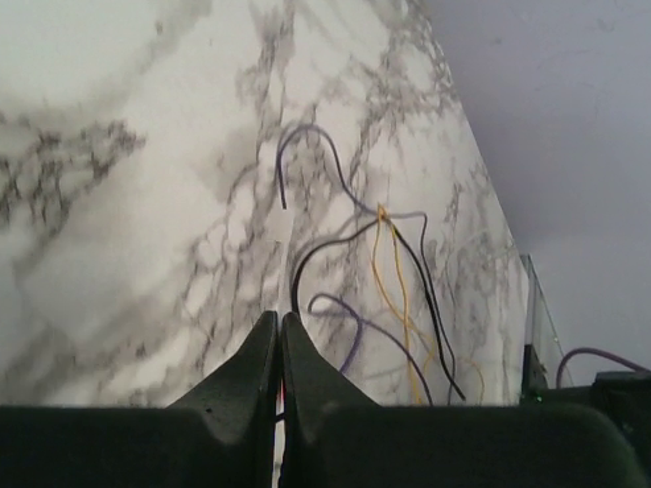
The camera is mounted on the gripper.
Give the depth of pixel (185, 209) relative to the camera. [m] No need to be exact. Around 0.20m.
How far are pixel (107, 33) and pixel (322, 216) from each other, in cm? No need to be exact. 14cm or so.
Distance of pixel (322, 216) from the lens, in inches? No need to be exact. 11in.
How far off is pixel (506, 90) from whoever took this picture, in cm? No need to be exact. It's roughly 73cm from the lens.
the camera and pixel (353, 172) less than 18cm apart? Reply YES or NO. NO
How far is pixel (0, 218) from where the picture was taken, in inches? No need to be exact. Pixel (0, 218) sits about 5in away.
